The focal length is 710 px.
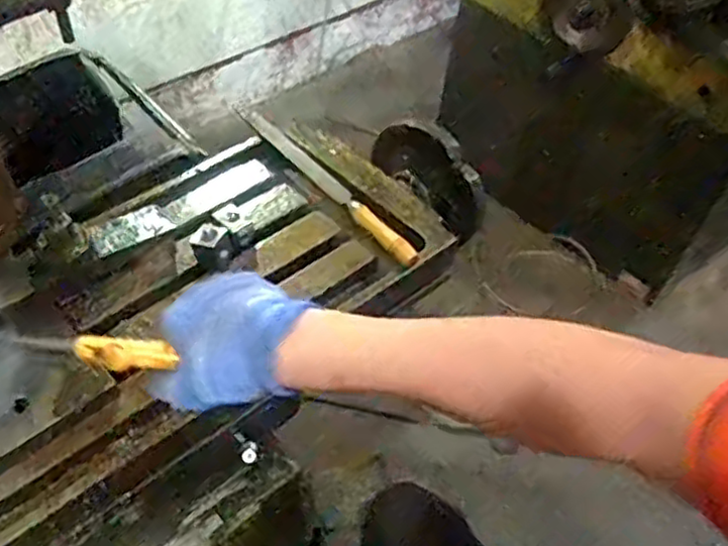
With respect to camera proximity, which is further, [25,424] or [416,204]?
[416,204]

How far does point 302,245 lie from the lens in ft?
2.144

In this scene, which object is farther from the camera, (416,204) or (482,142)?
(482,142)

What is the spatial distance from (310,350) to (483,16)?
1.541m

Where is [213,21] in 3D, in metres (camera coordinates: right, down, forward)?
(-0.427, -0.705, 1.973)

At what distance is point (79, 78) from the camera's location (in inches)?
29.72

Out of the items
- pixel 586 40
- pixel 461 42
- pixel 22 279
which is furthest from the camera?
pixel 461 42

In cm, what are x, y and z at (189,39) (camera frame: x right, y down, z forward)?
(-49.5, -65.5, 196.7)

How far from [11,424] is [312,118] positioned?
1994mm

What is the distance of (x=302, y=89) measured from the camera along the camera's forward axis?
2.295 metres

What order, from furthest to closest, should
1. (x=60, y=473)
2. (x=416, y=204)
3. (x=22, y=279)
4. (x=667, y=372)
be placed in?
(x=416, y=204)
(x=22, y=279)
(x=60, y=473)
(x=667, y=372)

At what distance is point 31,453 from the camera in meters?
0.487

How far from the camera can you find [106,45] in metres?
1.870

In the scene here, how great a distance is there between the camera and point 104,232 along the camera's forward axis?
58.0 centimetres

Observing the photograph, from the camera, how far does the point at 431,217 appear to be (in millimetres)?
693

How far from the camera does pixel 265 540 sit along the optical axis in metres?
0.676

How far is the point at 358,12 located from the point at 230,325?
2089 millimetres

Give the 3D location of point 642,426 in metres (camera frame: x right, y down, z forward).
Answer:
(0.137, 0.077, 0.377)

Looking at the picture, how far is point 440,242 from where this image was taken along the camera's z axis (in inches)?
26.30

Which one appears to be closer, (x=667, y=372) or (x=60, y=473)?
(x=667, y=372)

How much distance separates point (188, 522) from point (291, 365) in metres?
0.289

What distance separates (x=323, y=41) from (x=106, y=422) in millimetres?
1950

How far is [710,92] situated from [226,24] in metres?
1.253
